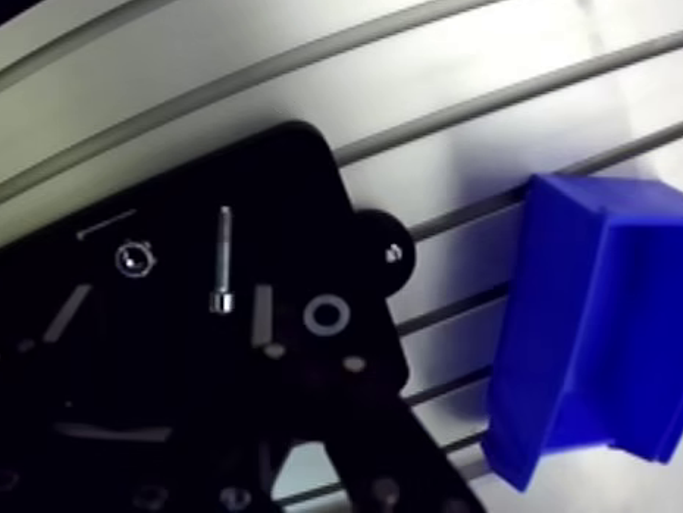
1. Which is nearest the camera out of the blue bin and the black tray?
The black tray.
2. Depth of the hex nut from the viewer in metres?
0.261 meters.
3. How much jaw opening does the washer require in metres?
0.023 meters.
